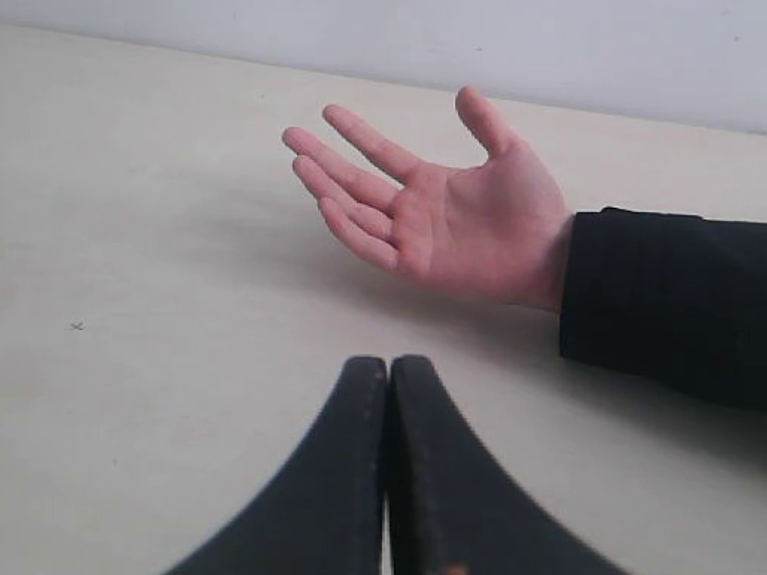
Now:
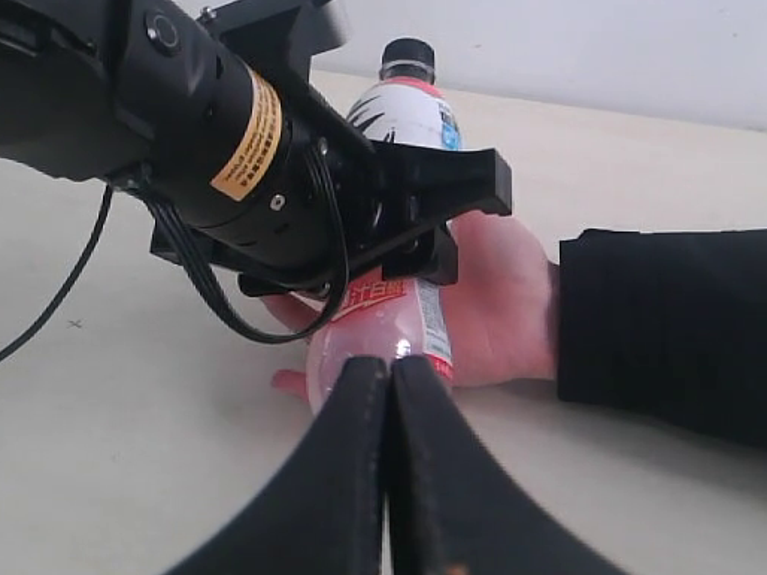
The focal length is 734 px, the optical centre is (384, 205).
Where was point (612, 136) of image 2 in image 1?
[614, 140]
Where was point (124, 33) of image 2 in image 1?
moved
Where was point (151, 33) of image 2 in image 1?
moved
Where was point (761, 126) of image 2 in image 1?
[763, 129]
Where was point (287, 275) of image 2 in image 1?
moved
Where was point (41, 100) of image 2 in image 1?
moved
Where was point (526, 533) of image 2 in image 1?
on the gripper
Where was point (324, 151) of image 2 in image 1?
moved
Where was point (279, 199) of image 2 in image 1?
moved
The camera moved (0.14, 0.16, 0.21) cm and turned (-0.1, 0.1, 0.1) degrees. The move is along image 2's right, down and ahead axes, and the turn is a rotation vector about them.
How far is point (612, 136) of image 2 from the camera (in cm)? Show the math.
Same point in image 1: (614, 140)
Lens distortion: small
Without the rotation = (614, 140) rotated by (0.1, -0.1, -0.1) degrees = (613, 138)
Parallax in y = 138 − 136 = 2 px, too small to triangulate
Depth by eye ≈ 63.7 cm
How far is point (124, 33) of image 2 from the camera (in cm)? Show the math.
Same point in image 1: it moved, so can't triangulate
Depth by eye ≈ 17.9 cm
